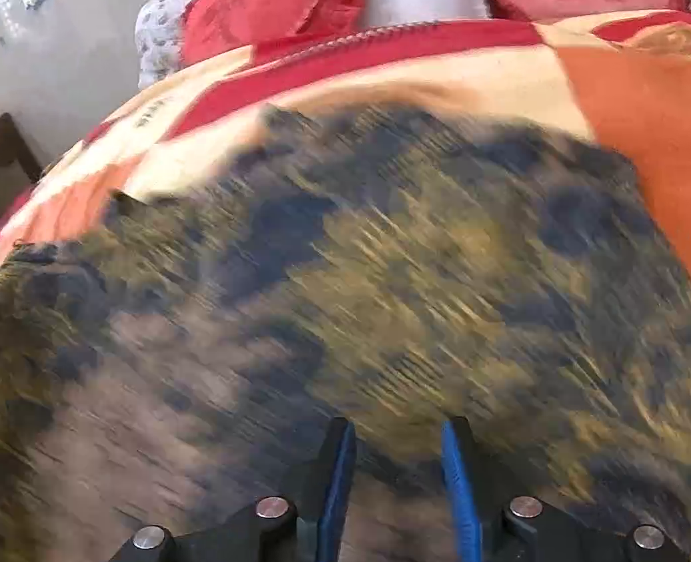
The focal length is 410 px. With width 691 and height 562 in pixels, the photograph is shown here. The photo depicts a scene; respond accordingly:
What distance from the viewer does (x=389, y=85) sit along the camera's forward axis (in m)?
0.22

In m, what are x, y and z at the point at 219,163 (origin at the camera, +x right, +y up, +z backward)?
(-0.077, 0.072, -0.235)

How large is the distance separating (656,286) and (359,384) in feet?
0.38

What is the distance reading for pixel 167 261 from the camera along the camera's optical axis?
8.39 inches

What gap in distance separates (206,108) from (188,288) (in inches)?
7.78

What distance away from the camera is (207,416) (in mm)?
155

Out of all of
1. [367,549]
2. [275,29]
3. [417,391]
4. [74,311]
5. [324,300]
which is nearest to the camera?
[367,549]

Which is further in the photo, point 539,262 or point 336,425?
point 539,262

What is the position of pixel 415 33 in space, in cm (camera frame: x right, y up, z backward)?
(5.2, 21.4, -30.3)

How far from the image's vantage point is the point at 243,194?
0.683 ft

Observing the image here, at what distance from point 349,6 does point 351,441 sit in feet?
2.13

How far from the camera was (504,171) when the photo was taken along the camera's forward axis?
6.28 inches

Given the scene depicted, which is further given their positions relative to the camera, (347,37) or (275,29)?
(275,29)

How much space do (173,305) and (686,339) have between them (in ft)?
0.74

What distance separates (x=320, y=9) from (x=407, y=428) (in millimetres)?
636

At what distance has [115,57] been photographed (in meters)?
1.11

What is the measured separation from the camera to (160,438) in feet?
0.52

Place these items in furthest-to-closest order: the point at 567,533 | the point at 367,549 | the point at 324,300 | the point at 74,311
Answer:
1. the point at 74,311
2. the point at 324,300
3. the point at 367,549
4. the point at 567,533

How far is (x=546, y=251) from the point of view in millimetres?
139

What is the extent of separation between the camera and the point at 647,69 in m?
0.20

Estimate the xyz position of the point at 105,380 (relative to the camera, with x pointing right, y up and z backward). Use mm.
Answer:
(-129, -48, -187)

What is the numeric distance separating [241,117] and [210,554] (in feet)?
0.89

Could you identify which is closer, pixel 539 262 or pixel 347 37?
pixel 539 262
